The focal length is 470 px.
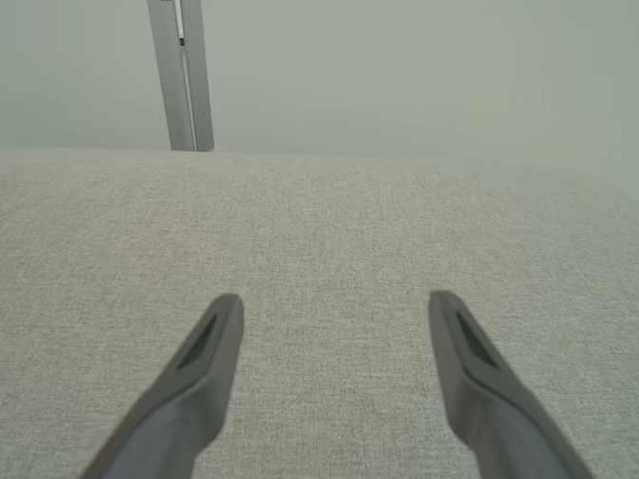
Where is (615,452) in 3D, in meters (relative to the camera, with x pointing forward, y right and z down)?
(0.202, 0.134, 0.096)

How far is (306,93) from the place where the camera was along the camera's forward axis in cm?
76.9

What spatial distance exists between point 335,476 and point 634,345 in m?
0.191

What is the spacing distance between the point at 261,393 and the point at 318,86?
63.3 cm

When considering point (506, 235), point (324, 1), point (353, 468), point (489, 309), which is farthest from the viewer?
point (324, 1)

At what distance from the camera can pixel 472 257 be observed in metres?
0.319

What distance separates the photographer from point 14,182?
0.383 meters

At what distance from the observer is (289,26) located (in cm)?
71.7

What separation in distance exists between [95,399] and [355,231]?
199mm

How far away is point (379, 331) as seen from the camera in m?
0.253

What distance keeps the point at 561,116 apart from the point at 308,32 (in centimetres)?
43.9

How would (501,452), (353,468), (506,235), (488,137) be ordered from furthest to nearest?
(488,137), (506,235), (353,468), (501,452)

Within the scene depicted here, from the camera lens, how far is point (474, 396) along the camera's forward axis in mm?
78

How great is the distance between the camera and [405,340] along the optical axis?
0.248m

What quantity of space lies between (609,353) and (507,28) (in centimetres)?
61.4

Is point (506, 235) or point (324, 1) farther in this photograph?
point (324, 1)

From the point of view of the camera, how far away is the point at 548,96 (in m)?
0.771

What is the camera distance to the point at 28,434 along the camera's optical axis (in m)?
0.192

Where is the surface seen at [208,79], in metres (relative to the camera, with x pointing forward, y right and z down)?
(0.758, -0.176, -0.252)

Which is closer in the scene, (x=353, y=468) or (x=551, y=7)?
(x=353, y=468)

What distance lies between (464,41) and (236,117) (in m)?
0.378

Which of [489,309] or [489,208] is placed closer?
[489,309]

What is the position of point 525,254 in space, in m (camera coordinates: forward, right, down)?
(0.329, 0.146, 0.011)
